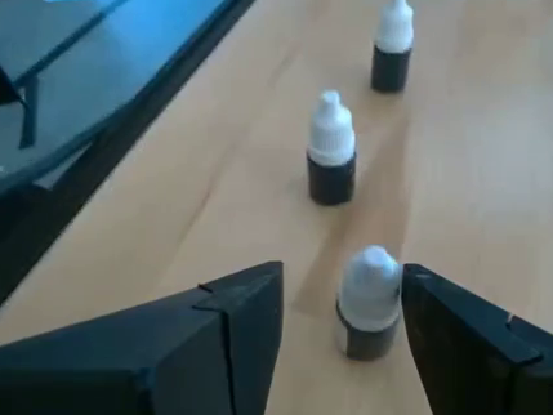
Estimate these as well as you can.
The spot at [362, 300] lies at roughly 0.110 m from the camera.
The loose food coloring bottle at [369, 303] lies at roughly 0.109 m from the camera.
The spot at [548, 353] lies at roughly 0.058 m from the camera.
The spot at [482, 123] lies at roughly 0.191 m from the camera.
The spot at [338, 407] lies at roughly 0.123 m from the camera.
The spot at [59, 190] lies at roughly 0.188 m from the camera.
